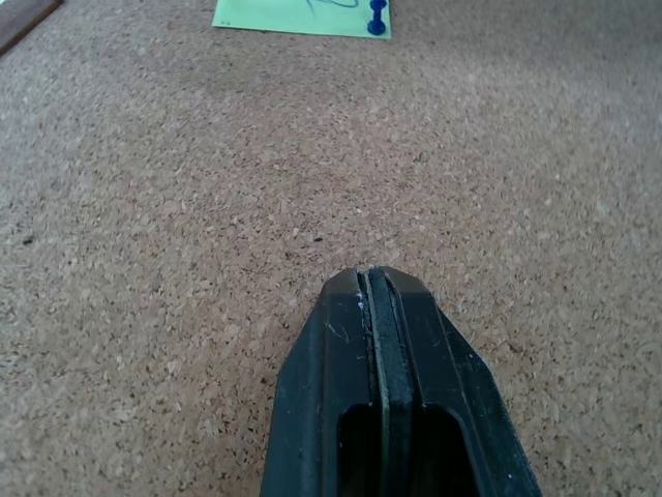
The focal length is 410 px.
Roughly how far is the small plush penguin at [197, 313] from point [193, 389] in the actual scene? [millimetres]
Small plush penguin not found
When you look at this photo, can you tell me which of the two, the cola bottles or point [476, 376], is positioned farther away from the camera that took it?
Not in this picture
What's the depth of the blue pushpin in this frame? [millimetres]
165 mm
